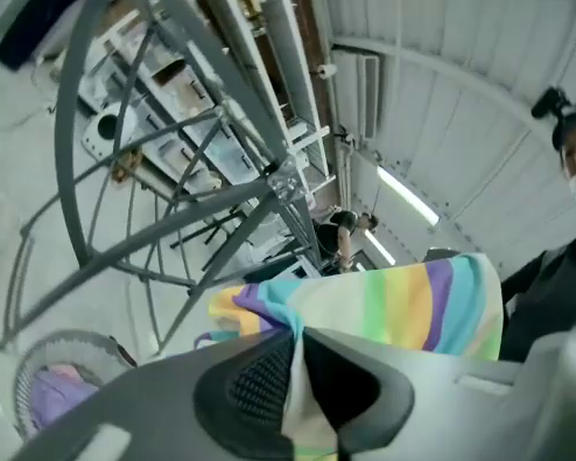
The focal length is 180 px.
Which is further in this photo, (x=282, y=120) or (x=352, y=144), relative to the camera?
(x=352, y=144)

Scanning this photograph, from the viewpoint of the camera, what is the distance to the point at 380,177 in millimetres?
3240

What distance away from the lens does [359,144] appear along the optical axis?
3055 mm

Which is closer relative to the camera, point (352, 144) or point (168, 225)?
point (168, 225)

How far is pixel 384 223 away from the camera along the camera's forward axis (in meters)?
4.197

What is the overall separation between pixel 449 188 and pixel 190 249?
313.7 centimetres

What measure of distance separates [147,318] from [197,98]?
162.6 cm

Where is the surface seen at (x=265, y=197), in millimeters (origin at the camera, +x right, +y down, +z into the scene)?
(-40, -57, 305)

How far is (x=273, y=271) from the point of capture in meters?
2.067

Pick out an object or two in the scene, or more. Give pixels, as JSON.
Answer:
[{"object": "striped fabric", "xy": [412, 305]}]

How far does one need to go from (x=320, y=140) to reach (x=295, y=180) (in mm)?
2344

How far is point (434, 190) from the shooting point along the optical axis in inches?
82.79

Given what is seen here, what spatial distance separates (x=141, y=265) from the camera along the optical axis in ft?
2.849

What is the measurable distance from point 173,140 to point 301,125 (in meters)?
1.426

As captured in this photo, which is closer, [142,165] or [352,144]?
[142,165]

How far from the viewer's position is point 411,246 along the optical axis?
3558mm

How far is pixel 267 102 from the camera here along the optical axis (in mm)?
1711

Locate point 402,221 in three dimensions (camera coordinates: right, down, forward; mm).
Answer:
(2445, -226, 3345)
